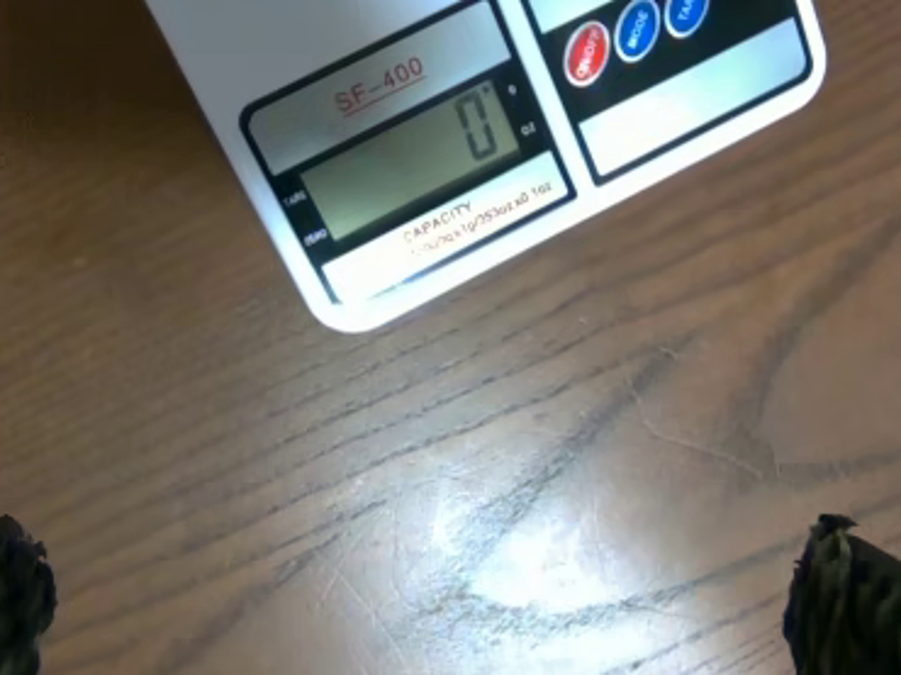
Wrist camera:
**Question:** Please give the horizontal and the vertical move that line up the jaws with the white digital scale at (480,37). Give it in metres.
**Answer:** right: 0.013, up: 0.045

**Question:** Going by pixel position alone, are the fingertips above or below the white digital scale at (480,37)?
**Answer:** Below

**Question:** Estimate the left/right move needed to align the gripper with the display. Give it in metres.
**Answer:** right: 0.006

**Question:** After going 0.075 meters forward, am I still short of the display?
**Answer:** Yes

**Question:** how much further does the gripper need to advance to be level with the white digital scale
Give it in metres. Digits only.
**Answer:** 0.127

